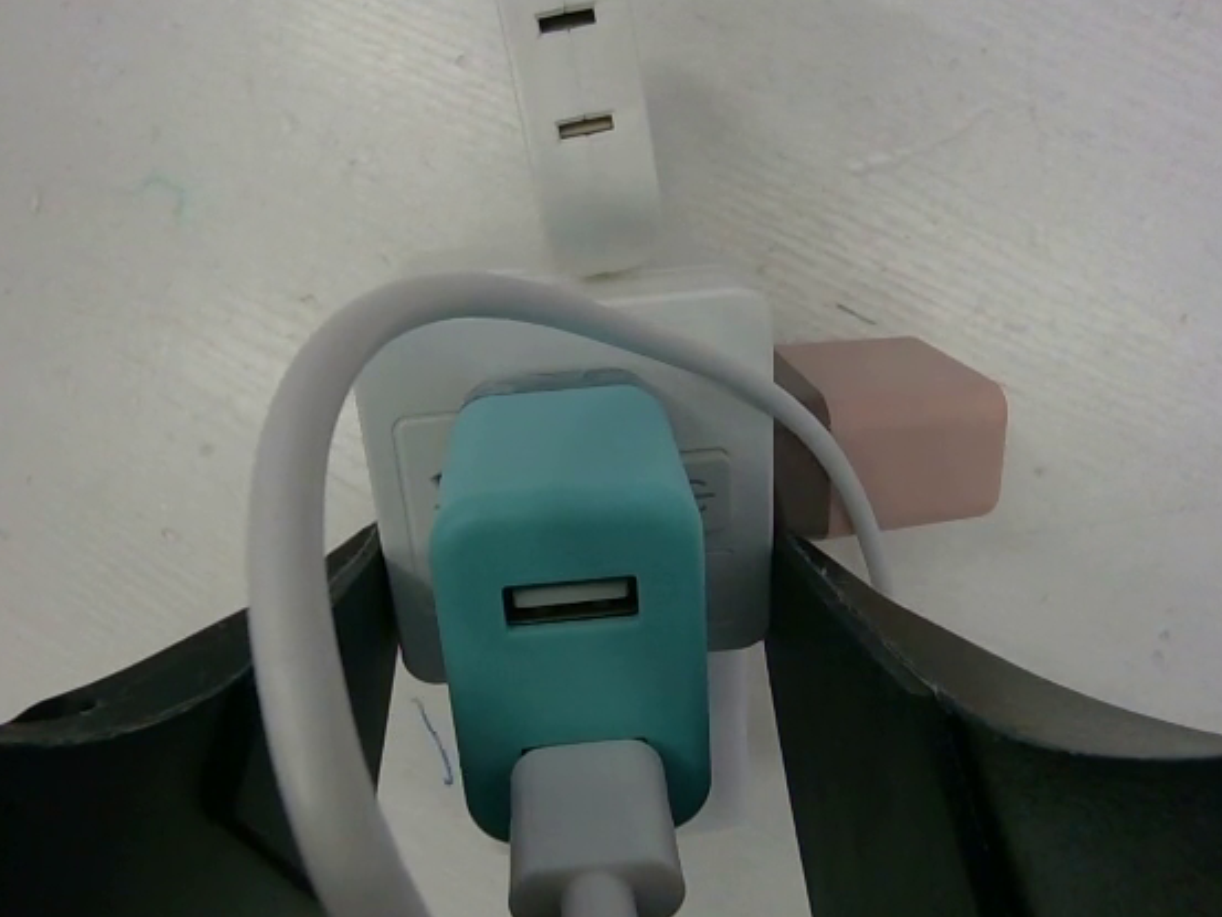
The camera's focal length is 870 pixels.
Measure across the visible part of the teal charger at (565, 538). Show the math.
True size ≈ 4.4 cm
Edges: (552, 389), (584, 741)
Apparent size = sqrt((584 - 552)^2 + (741 - 389)^2) = 353 px
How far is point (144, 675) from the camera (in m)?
0.087
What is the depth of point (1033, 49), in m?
0.178
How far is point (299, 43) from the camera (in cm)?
20.3
